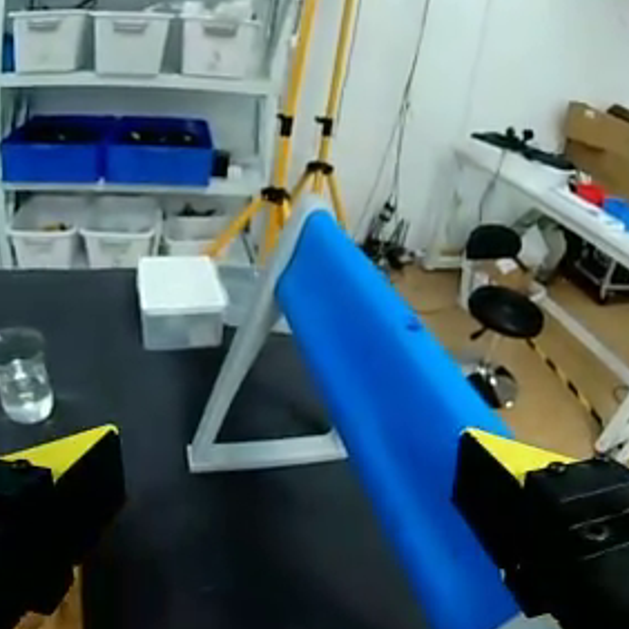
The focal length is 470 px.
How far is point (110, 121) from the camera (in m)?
2.03
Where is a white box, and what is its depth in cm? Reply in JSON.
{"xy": [181, 293], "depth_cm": 56.8}
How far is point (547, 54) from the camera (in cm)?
252.8
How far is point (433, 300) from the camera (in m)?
2.39
